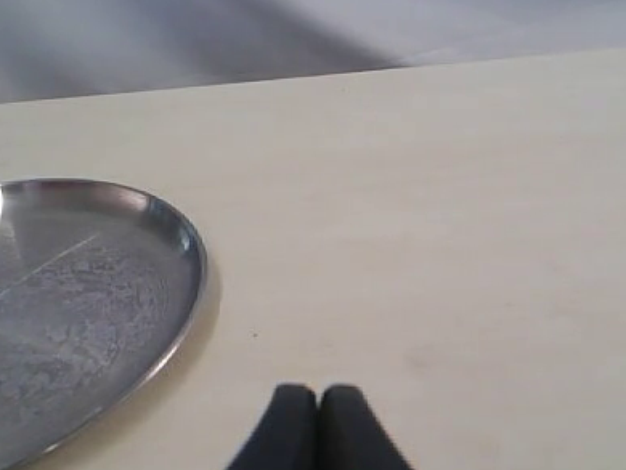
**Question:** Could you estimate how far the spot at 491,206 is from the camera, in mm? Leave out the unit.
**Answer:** 457

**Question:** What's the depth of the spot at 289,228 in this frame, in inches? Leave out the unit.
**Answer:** 18.0

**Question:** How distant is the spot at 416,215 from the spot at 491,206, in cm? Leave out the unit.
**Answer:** 4.4

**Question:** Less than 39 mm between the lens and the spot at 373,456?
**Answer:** no

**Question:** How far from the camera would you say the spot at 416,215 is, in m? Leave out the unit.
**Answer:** 0.455

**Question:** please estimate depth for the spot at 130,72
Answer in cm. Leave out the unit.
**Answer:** 91.0

